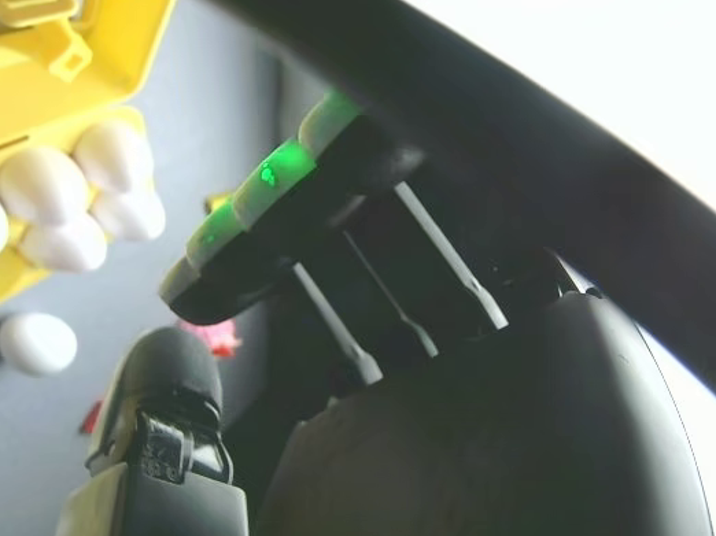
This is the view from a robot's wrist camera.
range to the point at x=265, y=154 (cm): 43.8
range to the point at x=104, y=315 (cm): 37.3
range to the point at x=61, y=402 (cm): 38.2
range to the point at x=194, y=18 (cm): 29.5
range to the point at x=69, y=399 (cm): 38.9
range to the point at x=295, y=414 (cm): 80.5
